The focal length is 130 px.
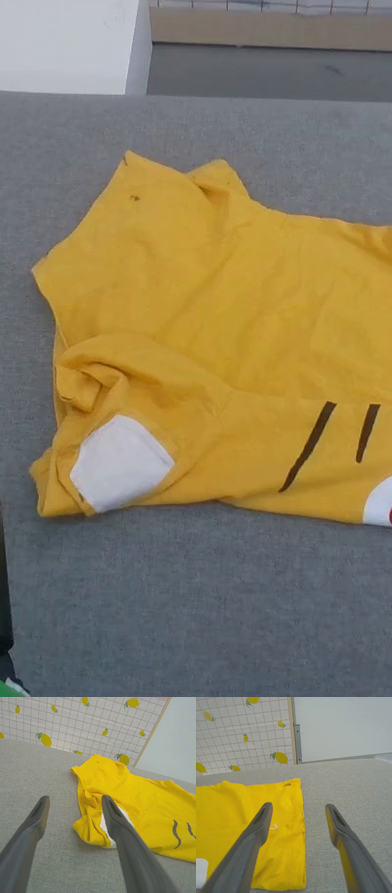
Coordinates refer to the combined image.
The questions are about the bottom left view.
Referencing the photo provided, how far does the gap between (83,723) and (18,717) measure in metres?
0.43

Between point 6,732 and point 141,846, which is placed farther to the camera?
point 6,732

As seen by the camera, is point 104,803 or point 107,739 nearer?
point 104,803

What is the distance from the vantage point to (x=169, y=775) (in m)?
1.29

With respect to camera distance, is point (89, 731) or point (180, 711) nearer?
point (89, 731)

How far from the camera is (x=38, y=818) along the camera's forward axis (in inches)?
3.13

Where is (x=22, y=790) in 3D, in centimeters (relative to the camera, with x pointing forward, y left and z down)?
(23.4, 14.5, -0.8)

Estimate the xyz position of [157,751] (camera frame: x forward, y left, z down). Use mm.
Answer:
(1175, -475, -358)

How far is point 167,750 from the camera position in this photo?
46.35 inches

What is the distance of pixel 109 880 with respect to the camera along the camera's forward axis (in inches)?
7.28

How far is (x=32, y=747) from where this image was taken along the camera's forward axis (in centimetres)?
39.7

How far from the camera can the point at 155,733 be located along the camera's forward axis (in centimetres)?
107.6

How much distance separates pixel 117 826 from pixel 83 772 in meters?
0.26

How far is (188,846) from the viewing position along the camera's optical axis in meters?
0.26

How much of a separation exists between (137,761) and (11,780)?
928 millimetres

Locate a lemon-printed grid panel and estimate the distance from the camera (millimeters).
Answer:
[60,721], 810 millimeters

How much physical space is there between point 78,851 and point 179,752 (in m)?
1.29

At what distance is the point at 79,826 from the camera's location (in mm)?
201
